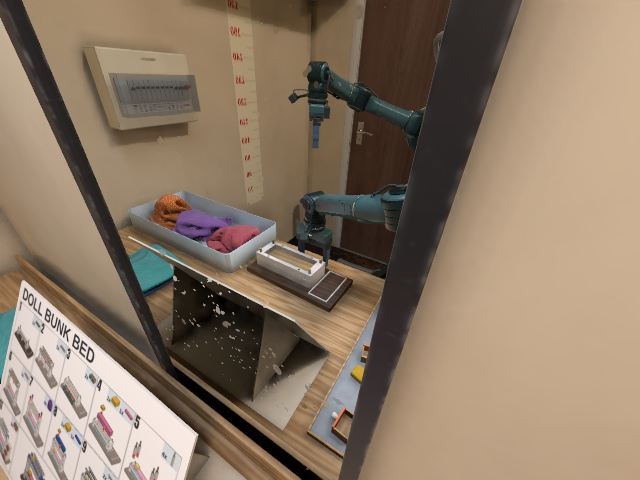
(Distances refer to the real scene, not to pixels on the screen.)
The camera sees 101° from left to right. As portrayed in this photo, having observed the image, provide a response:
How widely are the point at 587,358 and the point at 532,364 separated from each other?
2.7 centimetres

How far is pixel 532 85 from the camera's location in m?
0.111

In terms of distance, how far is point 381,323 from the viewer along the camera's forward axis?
0.573 feet

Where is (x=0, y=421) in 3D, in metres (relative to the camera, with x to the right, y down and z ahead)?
(-0.532, 0.302, 0.441)

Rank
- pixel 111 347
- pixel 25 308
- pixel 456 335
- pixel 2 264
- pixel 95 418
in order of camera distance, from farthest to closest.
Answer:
pixel 2 264 → pixel 111 347 → pixel 25 308 → pixel 95 418 → pixel 456 335

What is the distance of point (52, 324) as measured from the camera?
0.384 metres

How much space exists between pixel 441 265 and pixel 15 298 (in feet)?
3.611

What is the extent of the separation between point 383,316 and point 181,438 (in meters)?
0.256

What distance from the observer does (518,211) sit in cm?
13.4

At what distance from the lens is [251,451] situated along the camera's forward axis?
1.443ft

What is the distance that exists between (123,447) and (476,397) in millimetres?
381

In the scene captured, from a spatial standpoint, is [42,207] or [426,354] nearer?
[426,354]

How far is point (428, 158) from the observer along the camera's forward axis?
0.116 m

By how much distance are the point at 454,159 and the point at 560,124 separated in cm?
4.8

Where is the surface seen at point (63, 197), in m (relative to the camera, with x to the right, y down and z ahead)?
(-0.454, -0.075, 0.469)

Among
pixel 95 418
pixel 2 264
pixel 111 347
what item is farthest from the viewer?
pixel 2 264

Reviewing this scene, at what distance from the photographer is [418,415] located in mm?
245

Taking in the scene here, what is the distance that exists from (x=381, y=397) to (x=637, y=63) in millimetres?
231

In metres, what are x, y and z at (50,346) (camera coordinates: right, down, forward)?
(-0.391, 0.154, 0.384)

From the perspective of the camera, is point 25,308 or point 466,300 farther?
point 25,308

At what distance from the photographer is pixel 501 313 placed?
0.531ft

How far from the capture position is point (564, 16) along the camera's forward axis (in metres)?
0.099

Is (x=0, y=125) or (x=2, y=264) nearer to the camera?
(x=0, y=125)
